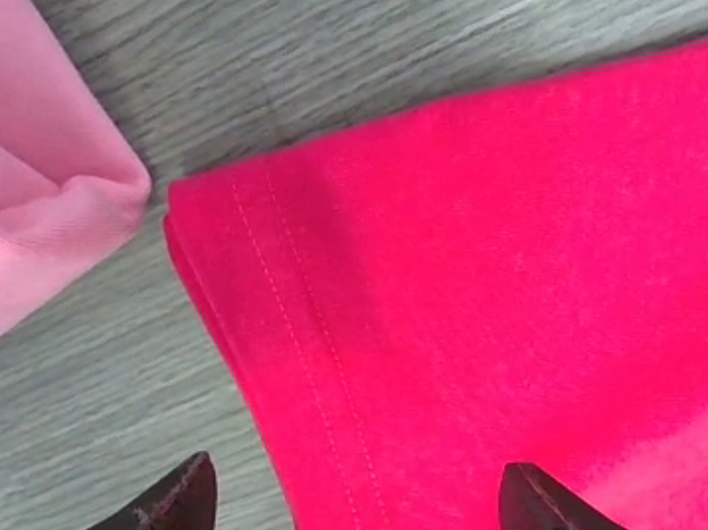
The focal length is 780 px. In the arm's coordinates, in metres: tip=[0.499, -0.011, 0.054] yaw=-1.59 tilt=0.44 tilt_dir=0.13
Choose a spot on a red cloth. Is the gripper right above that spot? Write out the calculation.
Red cloth: at (699, 277)
Where the gripper would land: (374, 397)
Gap right in the image ≈ 0.067 m
Gap up in the image ≈ 0.030 m
Image right, in the arm's axes = (cos(yaw), sin(yaw)) = (cos(-1.59), sin(-1.59)) = (-0.019, -1.000)
Image up, in the arm's axes = (-sin(yaw), cos(yaw)) = (1.000, -0.019)
Move = gap right * image right + gap up * image up = 0.067 * (-0.019, -1.000) + 0.030 * (1.000, -0.019) = (0.029, -0.068) m
New position = tip + move = (0.499, -0.011) + (0.029, -0.068) = (0.528, -0.079) m
Distance to move = sqrt(0.029^2 + (-0.068)^2) = 0.074 m
Lined up (within 0.02 m)? 0.074 >= 0.02, so no
